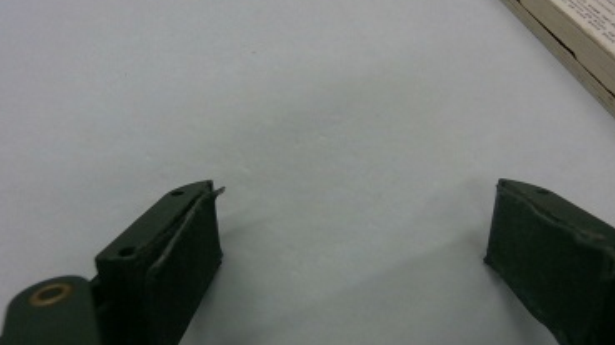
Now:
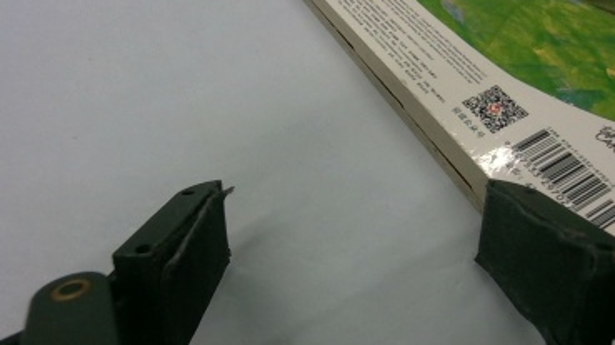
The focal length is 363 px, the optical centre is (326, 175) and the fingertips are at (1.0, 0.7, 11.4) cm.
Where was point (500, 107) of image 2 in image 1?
out of view
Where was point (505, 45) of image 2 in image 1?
out of view
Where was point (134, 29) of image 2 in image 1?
out of view
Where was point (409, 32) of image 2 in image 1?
out of view
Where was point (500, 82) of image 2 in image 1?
out of view
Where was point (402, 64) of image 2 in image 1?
[584, 15]
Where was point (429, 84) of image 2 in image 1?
[614, 34]
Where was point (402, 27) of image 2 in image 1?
out of view
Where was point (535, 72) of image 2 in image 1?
out of view
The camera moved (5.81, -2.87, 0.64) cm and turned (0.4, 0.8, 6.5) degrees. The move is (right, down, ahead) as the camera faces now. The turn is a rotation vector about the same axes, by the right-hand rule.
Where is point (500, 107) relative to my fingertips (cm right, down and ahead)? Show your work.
In image 1: out of view, so can't triangulate
Depth: about 11.5 cm
Right of the camera = (x - centre x) * depth / focal length = (500 - 326) * 11.5 / 363 = 5.5 cm
Down from the camera = (y - centre y) * depth / focal length = (107 - 175) * 11.5 / 363 = -2.2 cm
Offset = (right, down, depth) - fingertips = (5.5, -2.2, 11.5) - (1.0, 0.7, 11.4) = (4.5, -2.9, 0.1) cm
Between the fingers? no
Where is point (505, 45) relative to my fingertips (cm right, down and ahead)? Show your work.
In image 1: out of view, so can't triangulate
Depth: about 12.8 cm
Right of the camera = (x - centre x) * depth / focal length = (505 - 326) * 12.8 / 363 = 6.3 cm
Down from the camera = (y - centre y) * depth / focal length = (45 - 175) * 12.8 / 363 = -4.6 cm
Offset = (right, down, depth) - fingertips = (6.3, -4.6, 12.8) - (1.0, 0.7, 11.4) = (5.3, -5.3, 1.4) cm
Between the fingers? no
